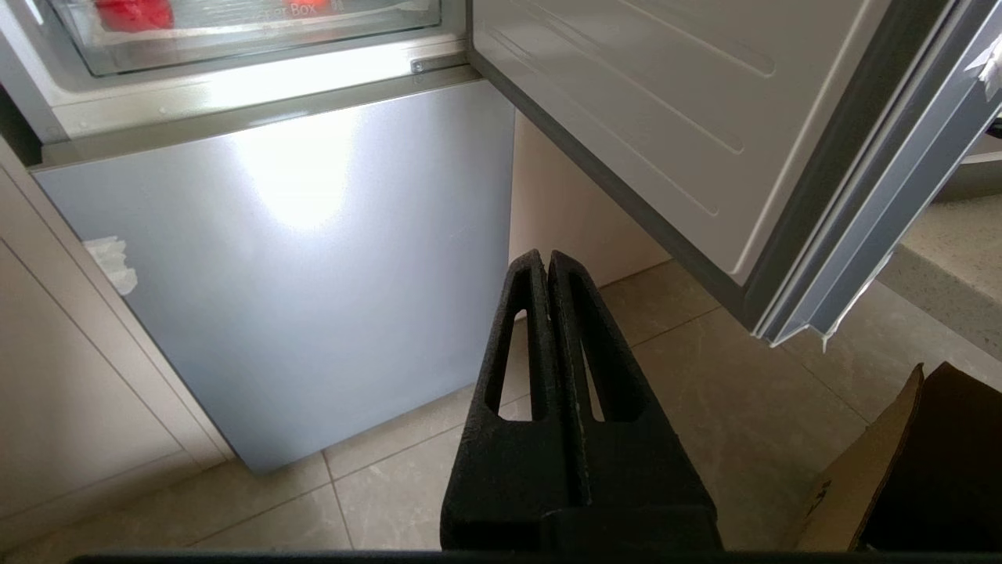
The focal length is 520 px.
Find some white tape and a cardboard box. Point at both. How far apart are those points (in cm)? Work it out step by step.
White tape: pixel (106, 247), depth ≈ 63.7 cm
Cardboard box: pixel (906, 496), depth ≈ 95.1 cm
Gap across the image ≈ 132.1 cm
Depth gap = 95.1 - 63.7 = 31.4 cm
Distance = √(gap across the image² + depth gap²) = √(132.1² + 31.4²) = 135.8 cm
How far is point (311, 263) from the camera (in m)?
0.793
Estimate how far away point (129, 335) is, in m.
0.822
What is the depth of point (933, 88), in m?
0.249
